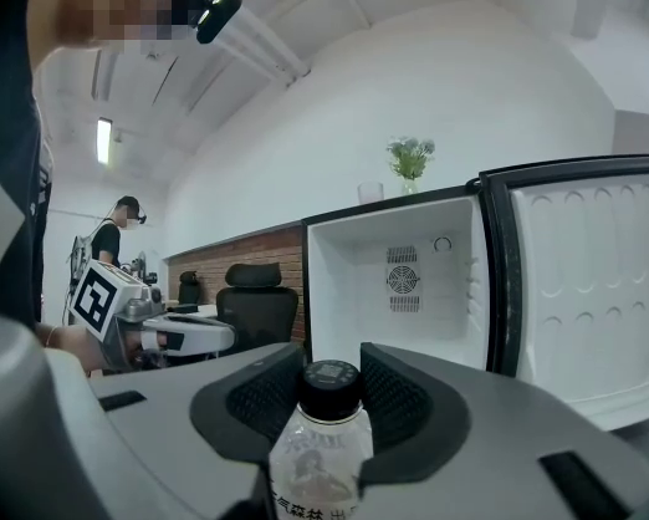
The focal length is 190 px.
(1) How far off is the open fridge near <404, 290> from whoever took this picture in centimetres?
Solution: 53.6 cm.
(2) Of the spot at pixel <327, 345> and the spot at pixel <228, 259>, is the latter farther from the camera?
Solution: Yes.
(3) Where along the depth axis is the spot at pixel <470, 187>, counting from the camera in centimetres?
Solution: 27.0 cm.
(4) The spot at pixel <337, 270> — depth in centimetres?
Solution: 56.7 cm.
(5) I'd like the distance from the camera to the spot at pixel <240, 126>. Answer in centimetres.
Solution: 176.2 cm.
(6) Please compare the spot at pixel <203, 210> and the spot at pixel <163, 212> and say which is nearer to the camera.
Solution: The spot at pixel <203, 210>.
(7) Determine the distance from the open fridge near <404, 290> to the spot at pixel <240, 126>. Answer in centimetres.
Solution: 235.2 cm.
